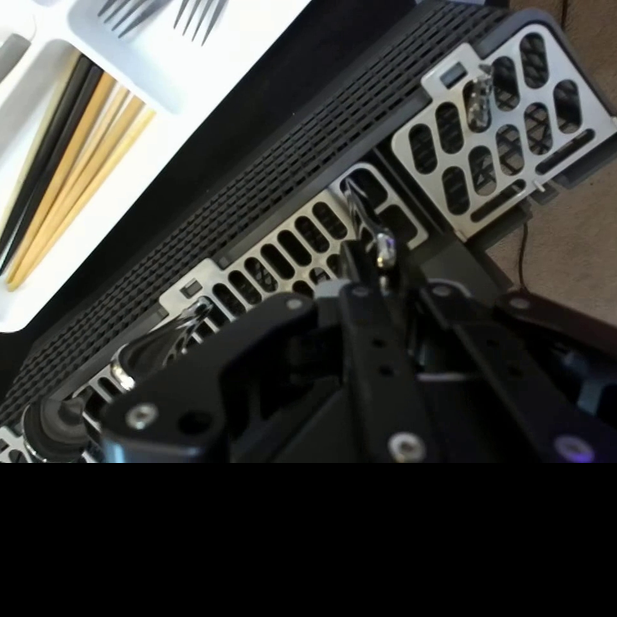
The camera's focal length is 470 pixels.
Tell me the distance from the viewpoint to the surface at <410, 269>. Depth: 14.7 centimetres.
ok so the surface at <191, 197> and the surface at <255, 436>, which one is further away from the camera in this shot Probably the surface at <191, 197>.
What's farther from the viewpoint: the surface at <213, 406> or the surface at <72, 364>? I think the surface at <72, 364>.
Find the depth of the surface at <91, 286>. 40.2 centimetres.
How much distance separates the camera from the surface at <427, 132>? Close to 23.9 centimetres.
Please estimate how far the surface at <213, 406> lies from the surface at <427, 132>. They're about 18.9 centimetres apart.
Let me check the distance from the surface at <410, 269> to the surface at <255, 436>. Close to 6.9 centimetres.
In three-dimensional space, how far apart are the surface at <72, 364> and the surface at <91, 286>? Close to 10.0 centimetres.
